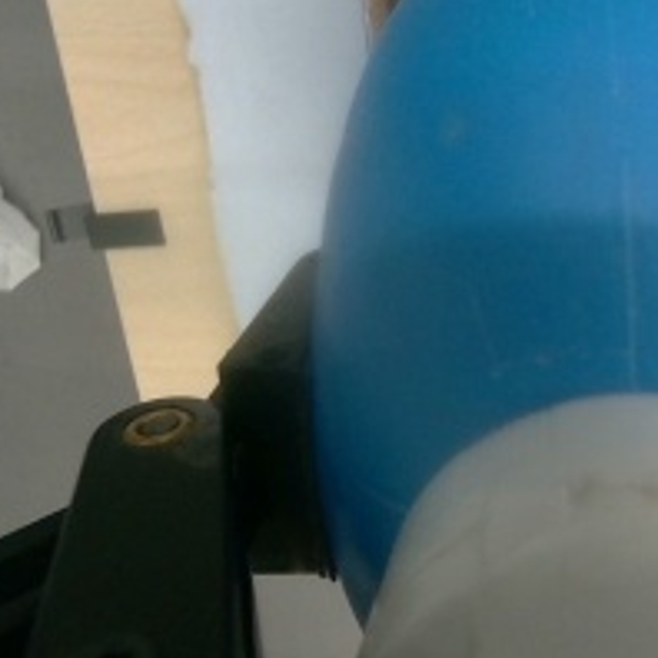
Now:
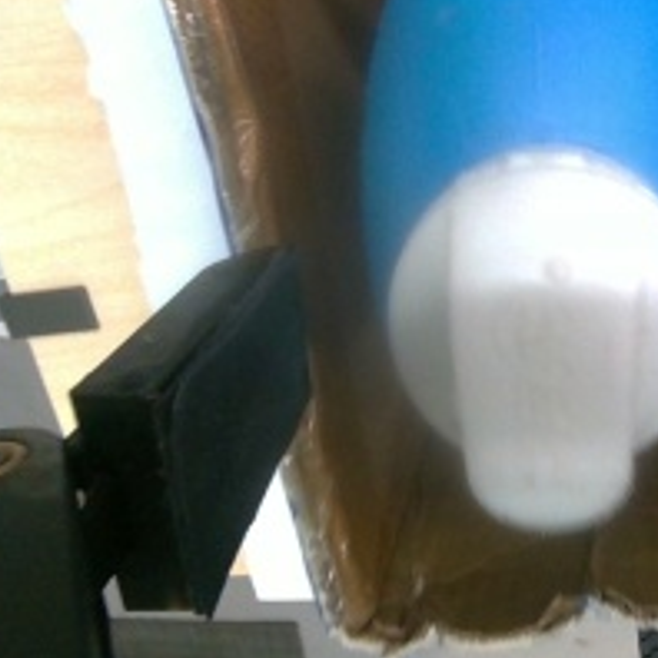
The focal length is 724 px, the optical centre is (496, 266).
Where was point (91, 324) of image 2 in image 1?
[159, 240]
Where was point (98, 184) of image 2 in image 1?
[180, 130]
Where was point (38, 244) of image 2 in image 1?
[124, 174]
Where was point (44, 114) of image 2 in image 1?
[144, 73]
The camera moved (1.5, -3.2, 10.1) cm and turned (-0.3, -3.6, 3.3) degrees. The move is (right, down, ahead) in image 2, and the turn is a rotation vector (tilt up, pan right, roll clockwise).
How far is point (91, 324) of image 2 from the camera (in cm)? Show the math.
In image 1: (159, 240)
Lens distortion: small
Without the rotation = (159, 240) rotated by (0.3, 3.6, -3.3) degrees = (212, 255)
Shift in x = 212 - 91 = 121 px
Pixels from centre = 212 - 496 = -284 px
Depth = (focal length * move right - pixels from centre * move ahead) / shift = (724 * 1.5 - (-284) * 10.1) / 121 = (1086 - (-2868.4)) / 121 = 3954.4 / 121 = 32.7 cm
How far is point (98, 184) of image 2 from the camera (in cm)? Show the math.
In image 1: (180, 130)
Lens distortion: small
Without the rotation = (180, 130) rotated by (0.3, 3.6, -3.3) degrees = (225, 146)
Shift in x = 225 - 98 = 127 px
Pixels from centre = 225 - 496 = -271 px
Depth = (focal length * move right - pixels from centre * move ahead) / shift = (724 * 1.5 - (-271) * 10.1) / 127 = (1086 - (-2737.1)) / 127 = 3823.1 / 127 = 30.1 cm
